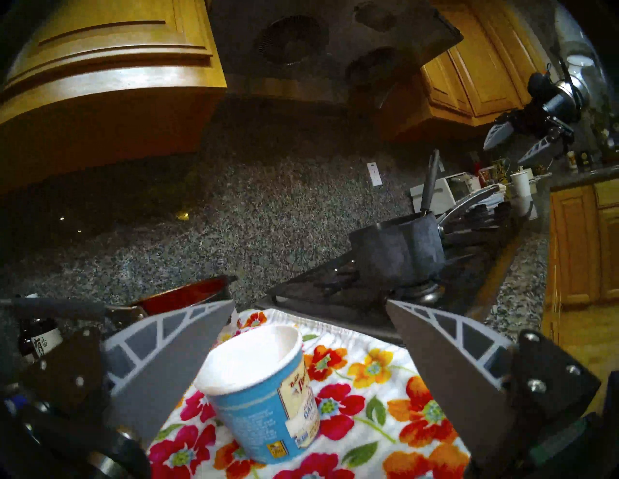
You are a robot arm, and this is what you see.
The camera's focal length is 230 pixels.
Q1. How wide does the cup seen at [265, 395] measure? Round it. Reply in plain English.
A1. The estimated width of the cup seen at [265, 395] is 7 cm.

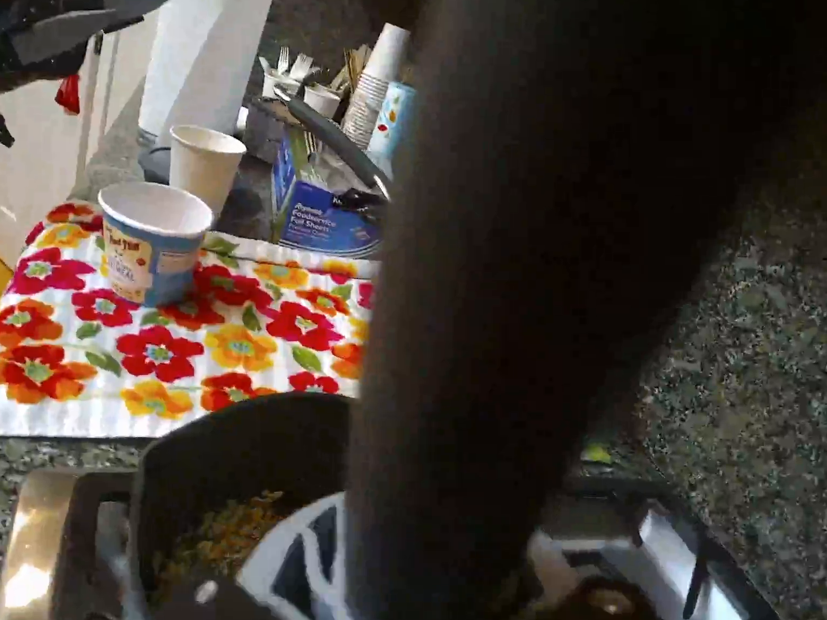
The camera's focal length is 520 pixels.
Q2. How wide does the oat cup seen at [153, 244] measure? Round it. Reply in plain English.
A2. The estimated width of the oat cup seen at [153, 244] is 9 cm.

